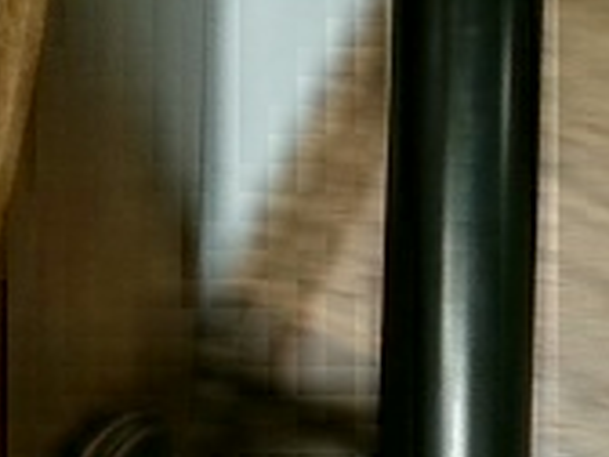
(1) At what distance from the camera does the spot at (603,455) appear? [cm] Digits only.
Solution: 21.7
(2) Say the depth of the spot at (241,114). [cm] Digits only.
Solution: 23.3
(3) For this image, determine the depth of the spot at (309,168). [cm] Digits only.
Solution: 22.7
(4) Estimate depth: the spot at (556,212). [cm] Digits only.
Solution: 21.6
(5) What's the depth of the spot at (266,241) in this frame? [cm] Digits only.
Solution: 22.9
